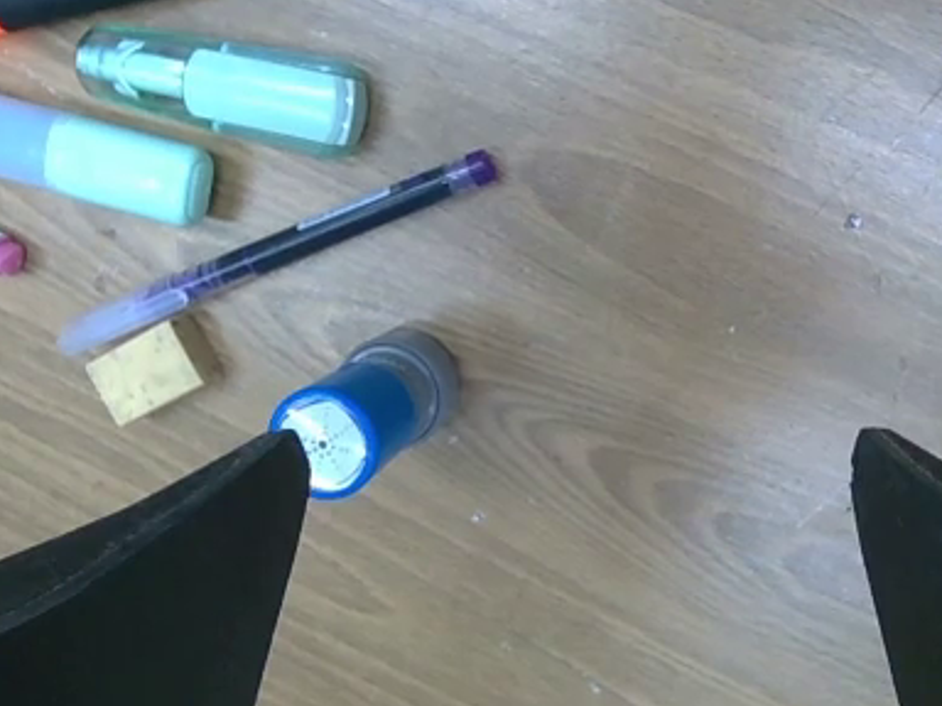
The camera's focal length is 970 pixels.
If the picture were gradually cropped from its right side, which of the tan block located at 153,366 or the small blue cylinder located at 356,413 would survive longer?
the tan block

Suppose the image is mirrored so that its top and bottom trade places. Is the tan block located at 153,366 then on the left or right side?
left

